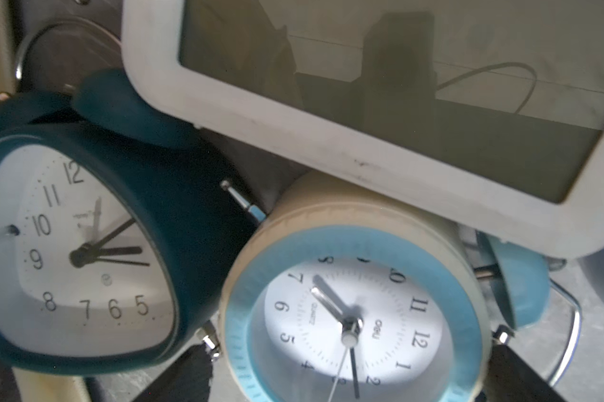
Would at least one of these be false in the camera view: 'the dark teal clock at (x=69, y=249) is right of the gripper', 'the gripper is left of the dark teal clock at (x=69, y=249)'?
=> Yes
If you read the photo like a line of Hebrew text, does the dark teal clock at (x=69, y=249) come after or before the middle?
=> After
